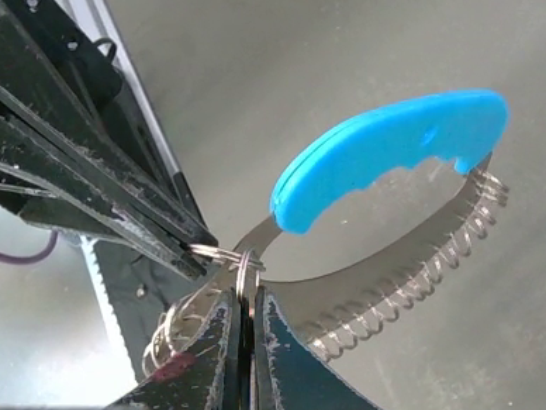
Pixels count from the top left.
Which is nearer in depth, the spot at (18, 402) or the spot at (303, 389)?
Answer: the spot at (303, 389)
Which is at less depth: the spot at (170, 81) or the spot at (386, 69)?
Answer: the spot at (386, 69)
Which of the spot at (244, 59) or the spot at (28, 290) is the shorter distance from the camera?
Answer: the spot at (244, 59)
Under 9 in from the camera, the spot at (44, 388)? (yes/no)
Answer: no
Judging from the image, how far is the spot at (303, 389) from the spot at (18, 402) in inches?
Answer: approximately 20.7 in
Give an estimate of the distance between the spot at (44, 388) and the spot at (28, 290). Measure in inches.
Answer: approximately 4.0 in
